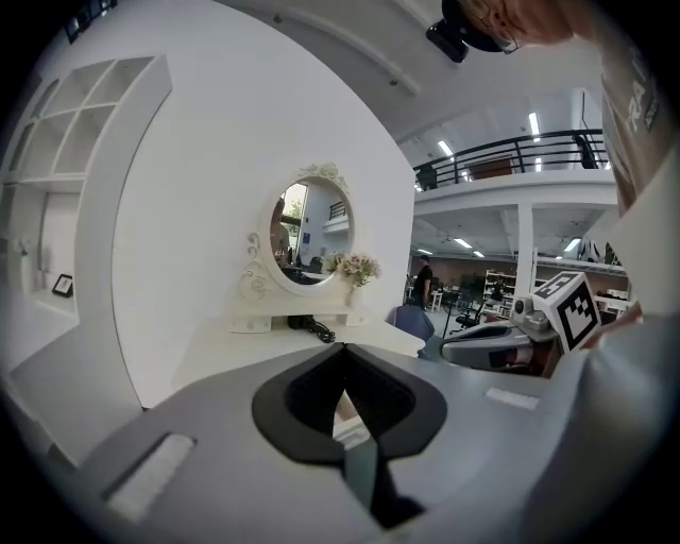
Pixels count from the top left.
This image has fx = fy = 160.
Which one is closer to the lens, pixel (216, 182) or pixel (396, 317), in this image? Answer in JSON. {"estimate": "pixel (216, 182)"}
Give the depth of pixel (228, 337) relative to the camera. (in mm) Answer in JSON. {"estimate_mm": 505}
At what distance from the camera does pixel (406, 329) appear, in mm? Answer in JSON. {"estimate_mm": 1138}
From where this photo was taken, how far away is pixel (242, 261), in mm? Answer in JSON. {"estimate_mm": 638}
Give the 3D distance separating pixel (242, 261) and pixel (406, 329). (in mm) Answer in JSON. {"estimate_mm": 1167}
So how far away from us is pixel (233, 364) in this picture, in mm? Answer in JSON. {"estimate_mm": 373}
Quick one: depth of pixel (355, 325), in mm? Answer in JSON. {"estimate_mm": 839}
